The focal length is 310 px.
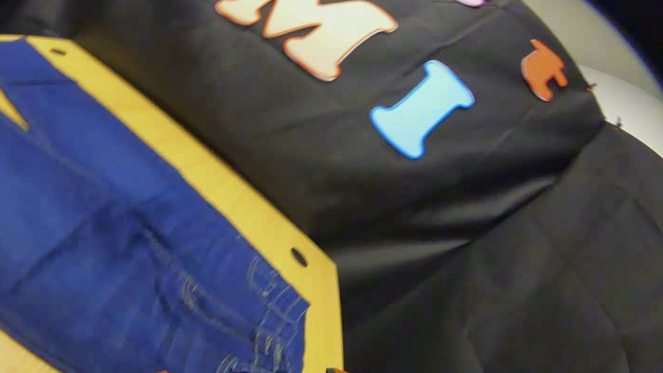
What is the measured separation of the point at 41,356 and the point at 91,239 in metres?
0.15

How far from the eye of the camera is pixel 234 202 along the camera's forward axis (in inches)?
23.37

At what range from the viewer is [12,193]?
16.8 centimetres

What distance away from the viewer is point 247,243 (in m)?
0.49

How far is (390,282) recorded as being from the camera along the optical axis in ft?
2.86

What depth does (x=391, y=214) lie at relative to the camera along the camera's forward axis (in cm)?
78.2

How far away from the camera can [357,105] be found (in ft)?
2.12

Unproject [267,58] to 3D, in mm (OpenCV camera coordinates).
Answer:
(-112, -312, 578)

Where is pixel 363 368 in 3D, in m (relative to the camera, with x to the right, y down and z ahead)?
(0.130, 0.581, 0.725)

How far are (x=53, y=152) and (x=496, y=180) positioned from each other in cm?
96.9

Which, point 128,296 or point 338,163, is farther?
point 338,163

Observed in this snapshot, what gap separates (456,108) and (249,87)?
482 mm

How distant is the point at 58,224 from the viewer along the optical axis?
0.20 metres

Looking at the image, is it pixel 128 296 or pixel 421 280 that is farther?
pixel 421 280

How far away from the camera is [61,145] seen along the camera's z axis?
285 mm

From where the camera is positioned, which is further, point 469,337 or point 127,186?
point 469,337

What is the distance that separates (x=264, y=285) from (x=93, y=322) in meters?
0.28

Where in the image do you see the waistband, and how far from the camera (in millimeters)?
(275, 369), 281 millimeters
